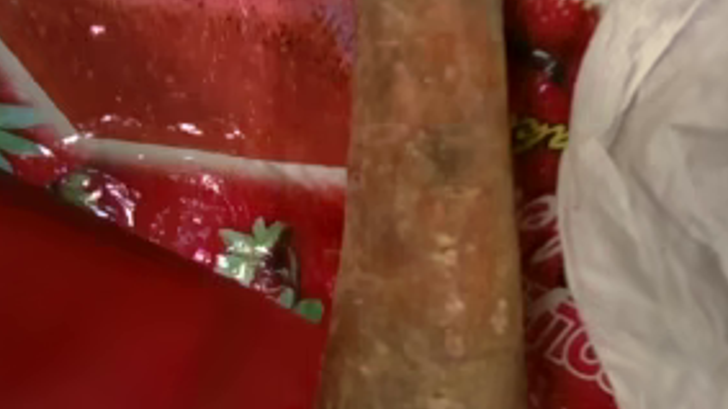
pixel column 286, row 397 depth estimate - 11.4 centimeters
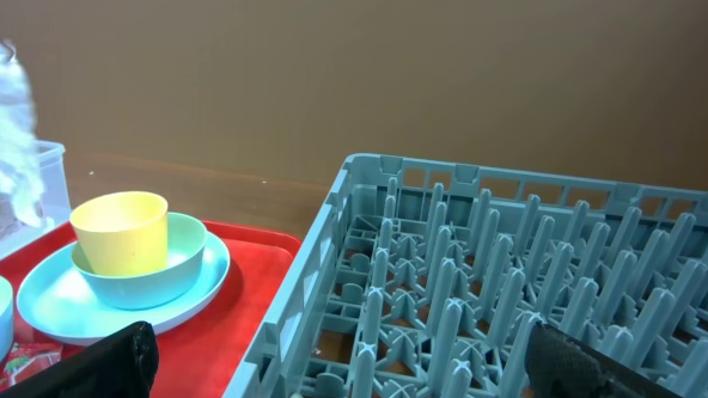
pixel column 255, row 176 depth estimate - 66.3 centimeters
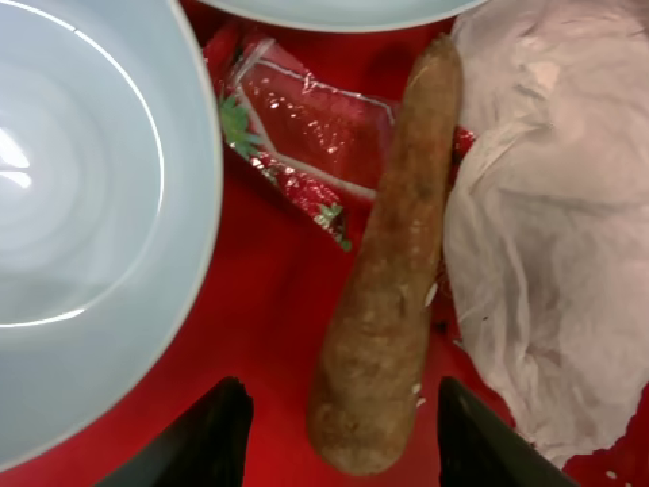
pixel column 503, row 225 depth estimate - 12.3 centimeters
